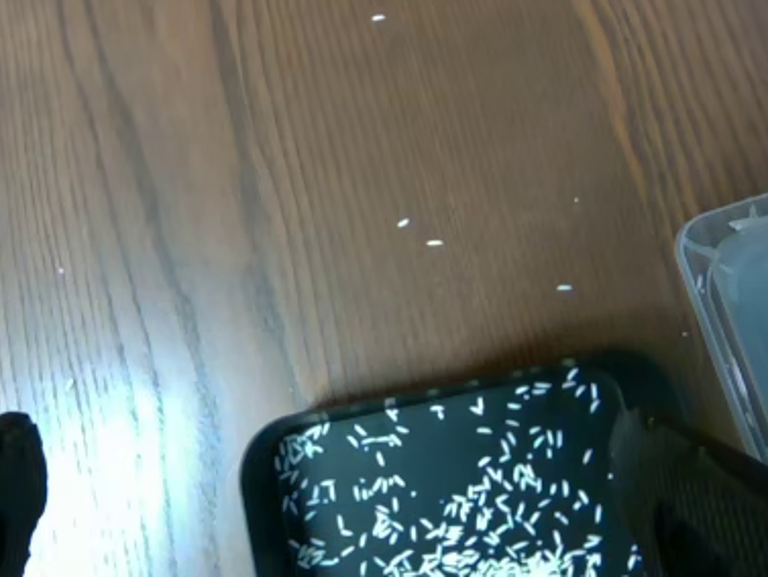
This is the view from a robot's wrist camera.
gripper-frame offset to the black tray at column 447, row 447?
5.9 cm to the right; 16.4 cm down; 16.0 cm forward
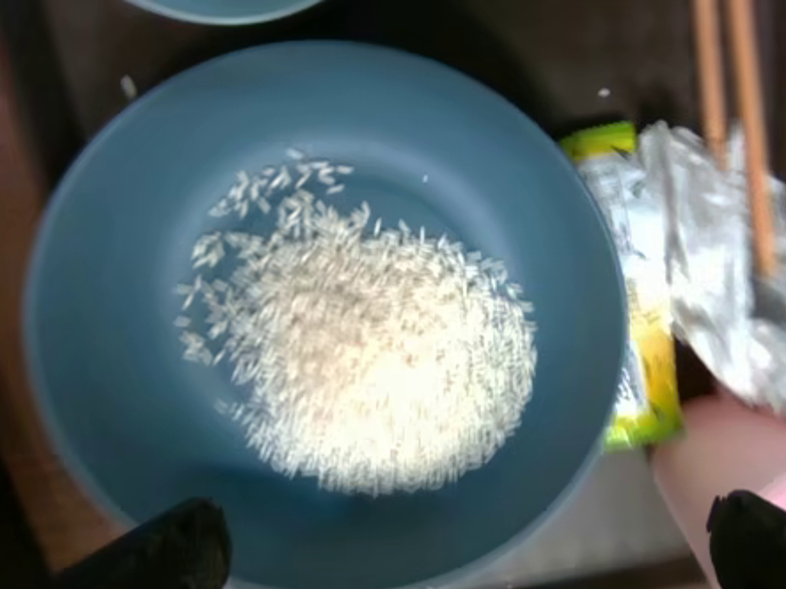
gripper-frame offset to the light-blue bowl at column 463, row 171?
0.0 cm to the right; 2.6 cm up; 15.6 cm forward
